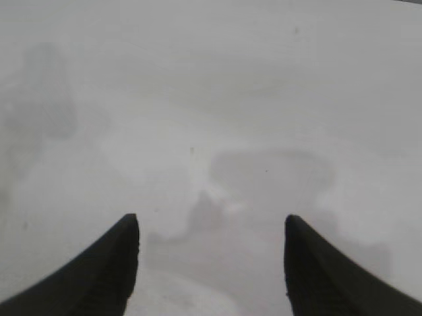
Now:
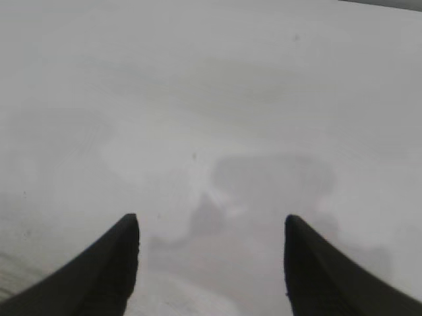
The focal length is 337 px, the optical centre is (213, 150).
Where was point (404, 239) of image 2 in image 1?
[402, 237]
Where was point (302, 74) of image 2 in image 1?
[303, 70]
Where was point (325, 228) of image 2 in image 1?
[324, 225]
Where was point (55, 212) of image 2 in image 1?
[52, 207]
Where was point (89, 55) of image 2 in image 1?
[86, 49]
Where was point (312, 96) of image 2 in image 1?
[312, 92]
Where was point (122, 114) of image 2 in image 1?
[120, 109]
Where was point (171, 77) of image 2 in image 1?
[169, 72]
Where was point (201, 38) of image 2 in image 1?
[200, 32]
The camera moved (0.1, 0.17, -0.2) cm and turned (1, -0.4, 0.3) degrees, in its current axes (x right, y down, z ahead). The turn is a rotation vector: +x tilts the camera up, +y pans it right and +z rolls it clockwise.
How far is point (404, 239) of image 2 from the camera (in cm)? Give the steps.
Same point in image 1: (402, 237)
Lens distortion: small
Corrected for the turn = (402, 237) rotated by (-1, 0.4, -0.3) degrees = (406, 243)
Parallax in y = 243 - 239 = 4 px, too small to triangulate
Estimated depth ≈ 25.2 cm
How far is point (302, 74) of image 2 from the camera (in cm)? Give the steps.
Same point in image 1: (303, 70)
Lens distortion: small
Corrected for the turn = (303, 70) rotated by (-1, 0.4, -0.3) degrees = (305, 76)
Parallax in x = 305 - 302 = 3 px, too small to triangulate
Estimated depth ≈ 28.9 cm
